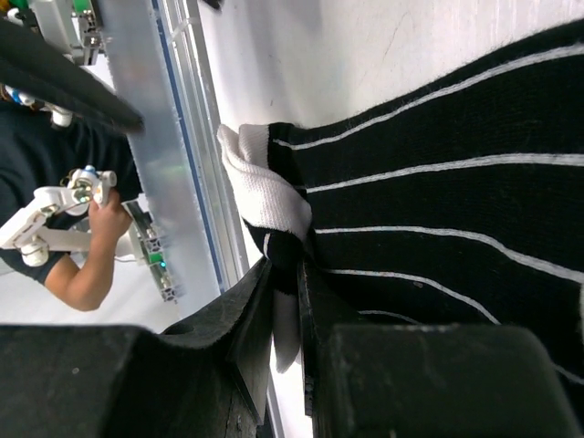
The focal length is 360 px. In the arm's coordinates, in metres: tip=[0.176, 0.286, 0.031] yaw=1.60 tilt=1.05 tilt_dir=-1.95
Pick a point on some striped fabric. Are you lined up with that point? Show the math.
Striped fabric: pixel (434, 204)
Going straight down, the gripper lands at: (308, 253)
Error right in the picture ≈ 0.055 m
Error up in the picture ≈ 0.049 m
Picture right, in the arm's axes = (cos(yaw), sin(yaw)) = (cos(1.60), sin(1.60)) = (-0.029, 1.000)
Picture up, in the arm's axes = (-sin(yaw), cos(yaw)) = (-1.000, -0.029)
Move = error right × picture right + error up × picture up = 0.055 × (-0.029, 1.000) + 0.049 × (-1.000, -0.029) = (-0.051, 0.054) m
Goal = tip + move = (0.176, 0.286) + (-0.051, 0.054) = (0.125, 0.340) m
Length of the move = √((-0.051)² + 0.054²) = 0.074 m
Lined up (within 0.02 m)? 0.074 ≥ 0.02, so no
